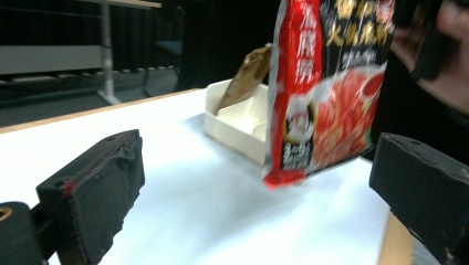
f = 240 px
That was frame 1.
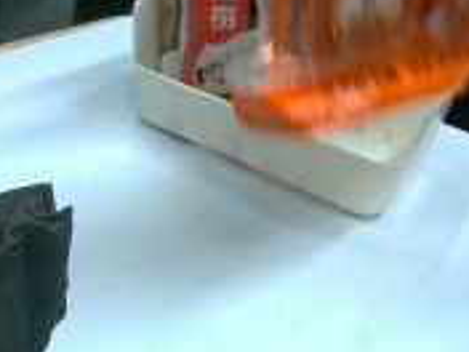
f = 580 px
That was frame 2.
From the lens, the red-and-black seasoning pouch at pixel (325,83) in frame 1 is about 212 millimeters away.
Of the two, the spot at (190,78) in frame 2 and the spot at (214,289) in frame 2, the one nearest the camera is the spot at (214,289) in frame 2.
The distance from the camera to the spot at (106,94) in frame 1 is 1745 millimeters.
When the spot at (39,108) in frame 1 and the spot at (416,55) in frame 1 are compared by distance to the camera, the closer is the spot at (416,55) in frame 1.
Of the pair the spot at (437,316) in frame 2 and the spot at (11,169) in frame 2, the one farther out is the spot at (11,169) in frame 2.
